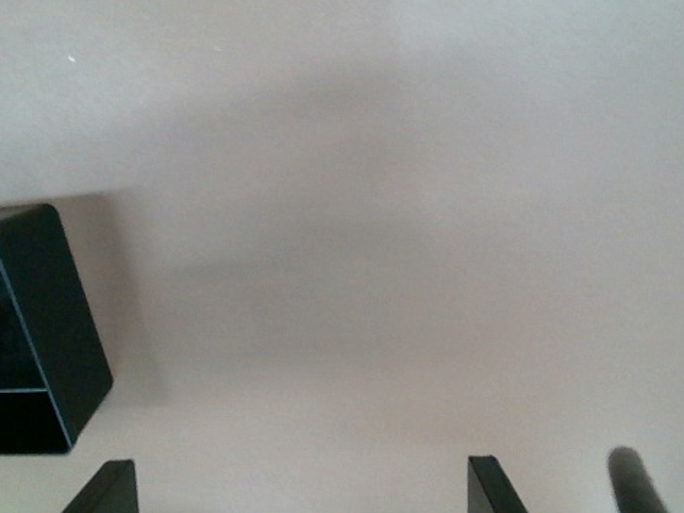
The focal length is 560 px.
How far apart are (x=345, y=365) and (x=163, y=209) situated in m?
0.246

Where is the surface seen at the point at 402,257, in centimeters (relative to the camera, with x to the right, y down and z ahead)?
(5.7, 0.1, 53.5)

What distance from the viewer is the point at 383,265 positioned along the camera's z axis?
21.33 inches

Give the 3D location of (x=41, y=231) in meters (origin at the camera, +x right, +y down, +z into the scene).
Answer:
(-0.290, -0.024, 0.536)

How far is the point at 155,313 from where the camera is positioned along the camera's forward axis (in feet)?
1.989

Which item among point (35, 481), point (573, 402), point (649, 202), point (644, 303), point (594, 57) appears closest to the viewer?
point (594, 57)

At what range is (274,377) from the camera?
24.08 inches

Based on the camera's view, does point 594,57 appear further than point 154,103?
No

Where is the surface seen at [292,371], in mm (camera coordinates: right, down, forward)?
(-54, 125, 605)

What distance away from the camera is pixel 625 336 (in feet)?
1.728

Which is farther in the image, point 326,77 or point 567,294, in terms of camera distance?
point 567,294

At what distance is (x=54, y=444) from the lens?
1.837ft

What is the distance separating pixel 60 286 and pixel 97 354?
0.099m

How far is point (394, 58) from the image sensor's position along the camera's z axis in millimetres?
471

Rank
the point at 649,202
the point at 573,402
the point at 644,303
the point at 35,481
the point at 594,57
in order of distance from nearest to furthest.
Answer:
1. the point at 594,57
2. the point at 649,202
3. the point at 644,303
4. the point at 573,402
5. the point at 35,481

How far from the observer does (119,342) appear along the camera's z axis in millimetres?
629

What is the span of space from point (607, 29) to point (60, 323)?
1.821 feet

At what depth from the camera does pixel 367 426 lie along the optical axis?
615 mm

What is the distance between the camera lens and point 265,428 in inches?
25.21

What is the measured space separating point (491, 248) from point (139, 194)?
0.346m

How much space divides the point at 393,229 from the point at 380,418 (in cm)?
21.6

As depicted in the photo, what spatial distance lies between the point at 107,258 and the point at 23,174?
11.8cm

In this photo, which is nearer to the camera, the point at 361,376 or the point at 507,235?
the point at 507,235
